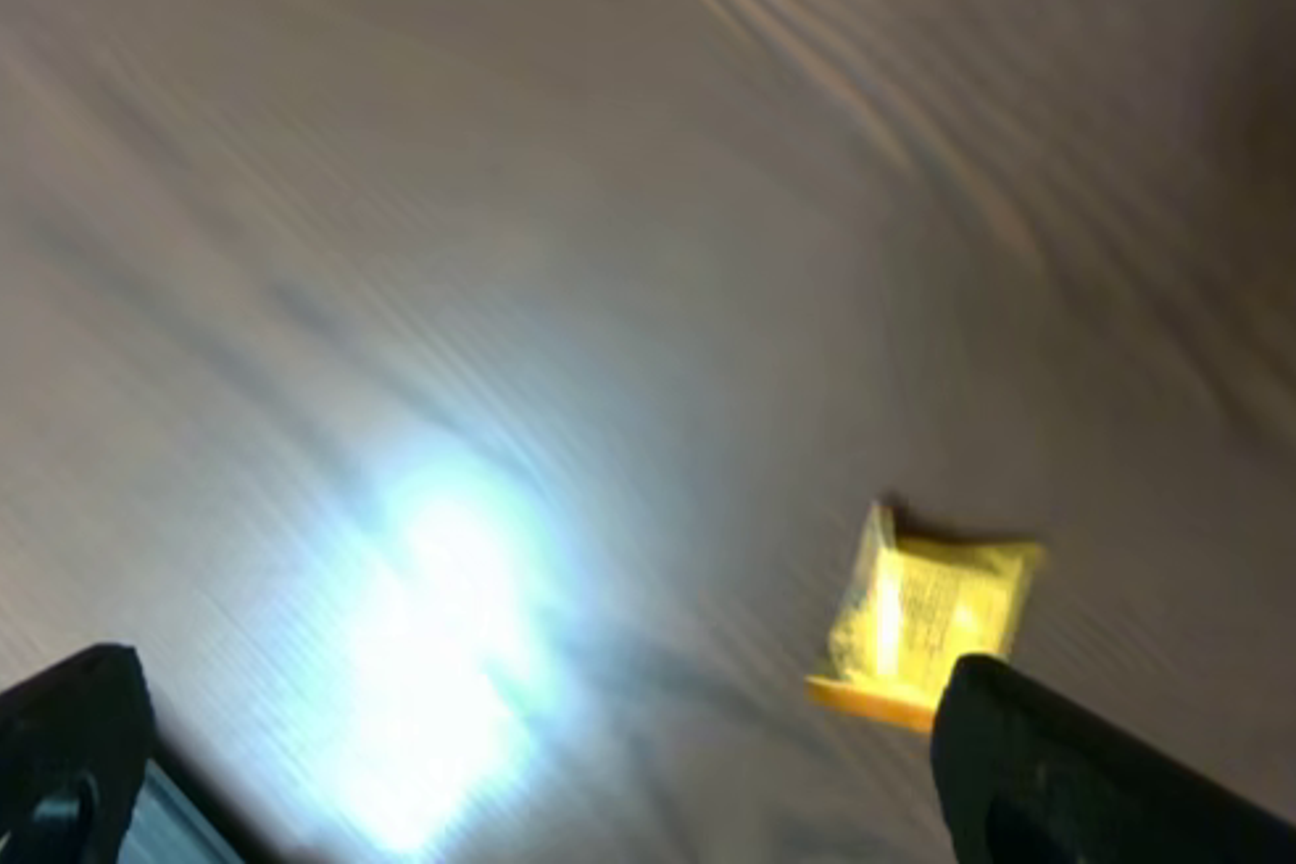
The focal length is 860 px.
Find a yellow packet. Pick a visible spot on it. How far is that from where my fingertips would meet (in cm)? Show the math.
Where the fingertips would meet: at (527, 692), depth ≈ 9.5 cm
Yellow packet: at (936, 596), depth ≈ 28.5 cm
Ahead = object depth - fingertip depth = 28.5 - 9.5 = 19.0 cm
Right of the fingertips ≈ 13.5 cm
Down from the fingertips ≈ 3.6 cm
Total distance = √(ahead² + right² + down²) = √(19.0² + 13.5² + 3.6²) = 23.6 cm
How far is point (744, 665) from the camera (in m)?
0.33
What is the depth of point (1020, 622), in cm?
30.5
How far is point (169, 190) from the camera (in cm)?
37.6
